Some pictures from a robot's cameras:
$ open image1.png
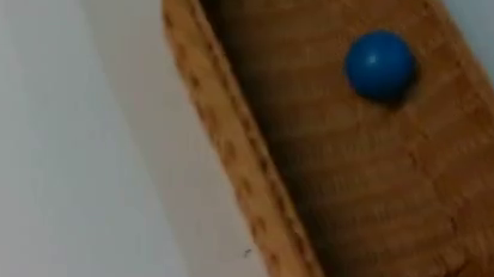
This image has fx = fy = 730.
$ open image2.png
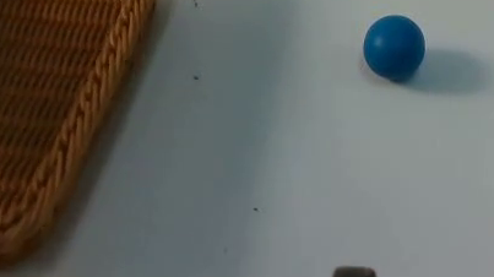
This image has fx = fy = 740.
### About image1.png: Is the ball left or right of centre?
right

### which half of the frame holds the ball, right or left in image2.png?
right

